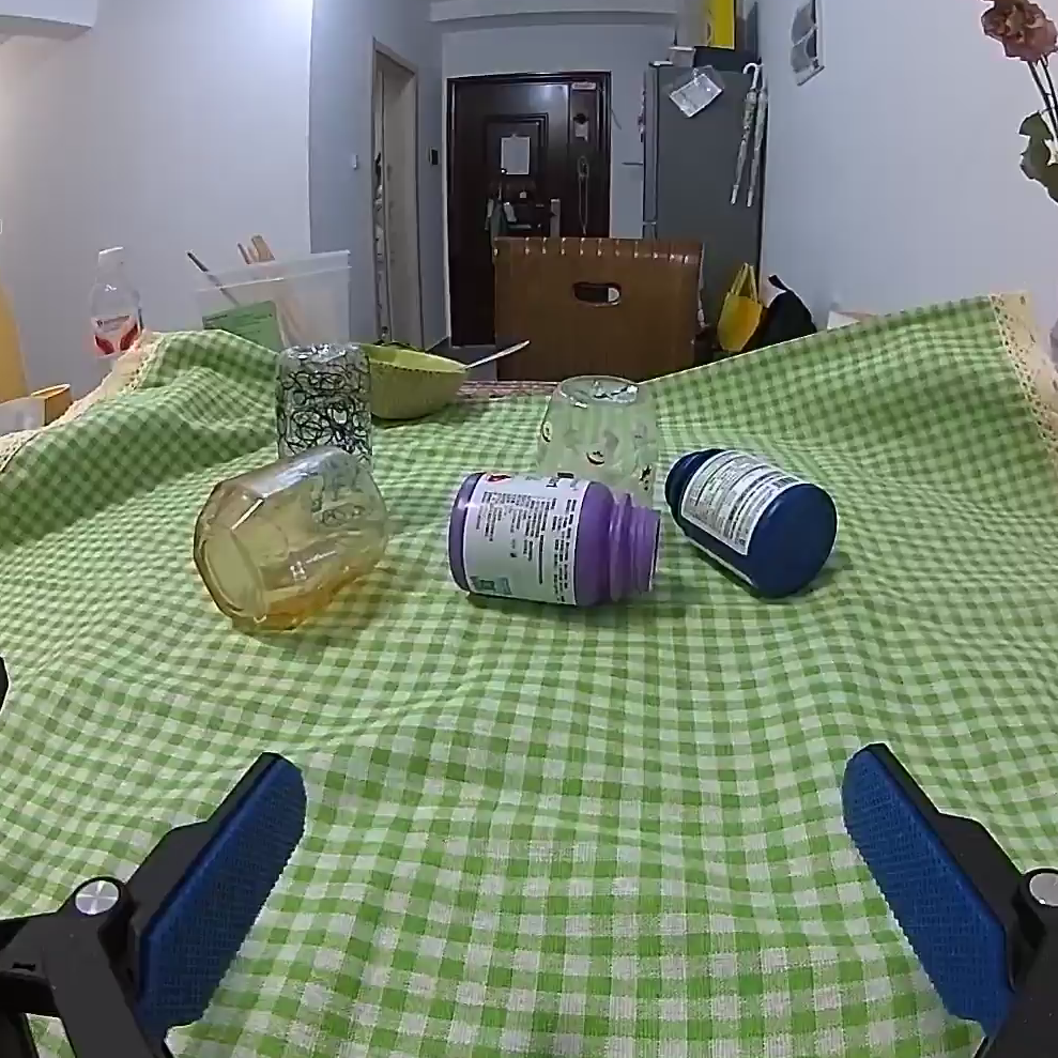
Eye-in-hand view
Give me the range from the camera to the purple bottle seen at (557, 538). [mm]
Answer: 308 mm
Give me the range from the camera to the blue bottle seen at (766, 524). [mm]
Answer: 323 mm
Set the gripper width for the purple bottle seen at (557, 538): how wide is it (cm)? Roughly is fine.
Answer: 6 cm
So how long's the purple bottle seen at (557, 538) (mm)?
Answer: 101 mm
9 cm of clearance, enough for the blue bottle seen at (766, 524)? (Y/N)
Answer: Y
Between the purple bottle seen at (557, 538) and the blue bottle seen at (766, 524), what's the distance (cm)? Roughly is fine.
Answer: 11 cm
